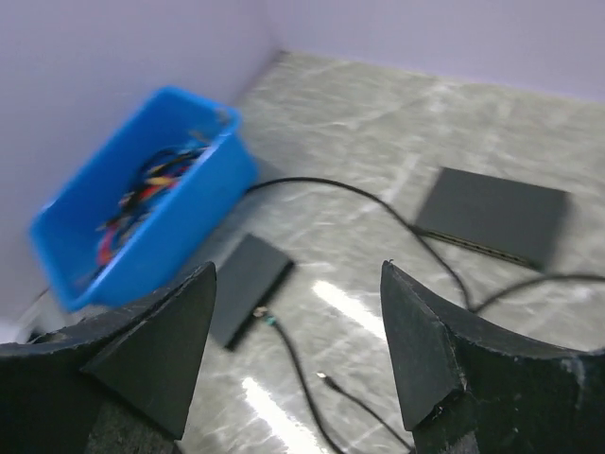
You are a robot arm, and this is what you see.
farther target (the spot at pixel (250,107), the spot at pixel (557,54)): spot at pixel (250,107)
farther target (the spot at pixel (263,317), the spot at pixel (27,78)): spot at pixel (27,78)
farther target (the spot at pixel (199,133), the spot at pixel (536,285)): spot at pixel (199,133)
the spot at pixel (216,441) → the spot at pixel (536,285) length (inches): 17
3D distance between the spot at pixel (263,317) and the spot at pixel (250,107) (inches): 19
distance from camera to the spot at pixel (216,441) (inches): 18
